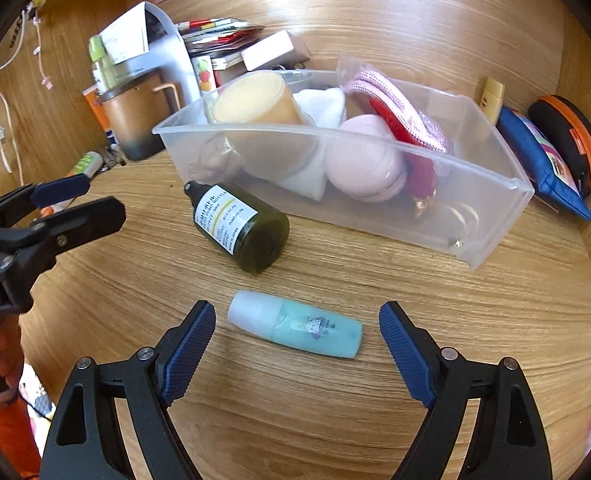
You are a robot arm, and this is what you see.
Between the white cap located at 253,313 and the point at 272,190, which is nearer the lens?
white cap located at 253,313
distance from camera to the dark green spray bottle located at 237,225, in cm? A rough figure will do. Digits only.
13
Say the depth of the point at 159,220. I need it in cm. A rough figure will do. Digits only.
19
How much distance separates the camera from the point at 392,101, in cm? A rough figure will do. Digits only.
15
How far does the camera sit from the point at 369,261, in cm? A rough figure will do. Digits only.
15
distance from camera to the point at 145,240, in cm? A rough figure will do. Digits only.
18
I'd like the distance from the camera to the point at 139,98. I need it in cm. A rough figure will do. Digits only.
21
